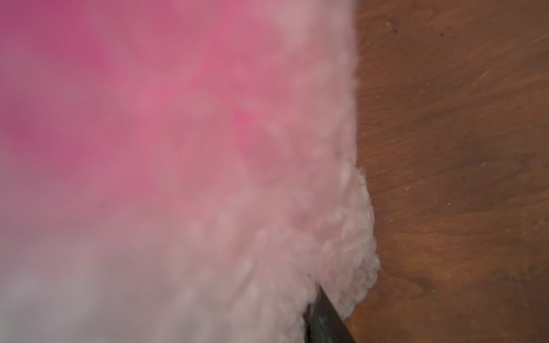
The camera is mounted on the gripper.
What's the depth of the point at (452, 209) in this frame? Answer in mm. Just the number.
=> 138
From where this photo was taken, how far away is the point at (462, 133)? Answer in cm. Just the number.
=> 14.9
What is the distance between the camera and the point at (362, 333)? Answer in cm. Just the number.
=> 13.1
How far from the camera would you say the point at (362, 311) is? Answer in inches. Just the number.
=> 5.3
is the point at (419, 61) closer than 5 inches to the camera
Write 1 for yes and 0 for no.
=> 0
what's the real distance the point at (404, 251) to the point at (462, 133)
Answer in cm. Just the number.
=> 7.7
